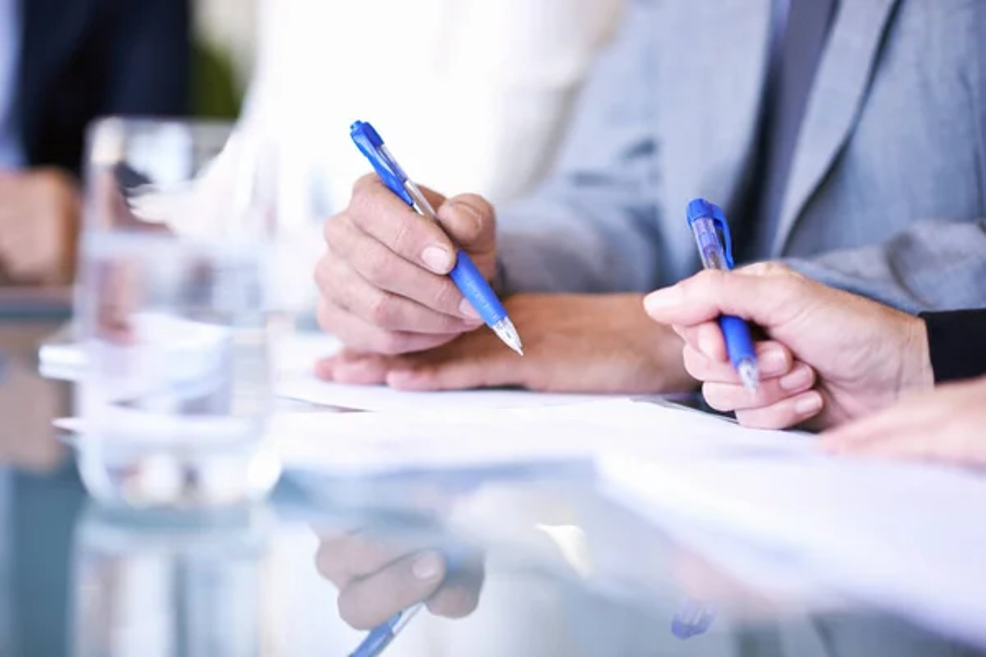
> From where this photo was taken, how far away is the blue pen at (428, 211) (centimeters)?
I'd estimate 89.9cm.
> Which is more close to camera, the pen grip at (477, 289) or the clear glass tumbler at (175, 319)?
The clear glass tumbler is nearer.
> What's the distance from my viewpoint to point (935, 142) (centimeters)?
104.6cm, roughly.
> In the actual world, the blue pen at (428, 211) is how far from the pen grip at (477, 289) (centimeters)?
It's about 5.1cm.
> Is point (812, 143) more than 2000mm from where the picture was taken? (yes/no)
no
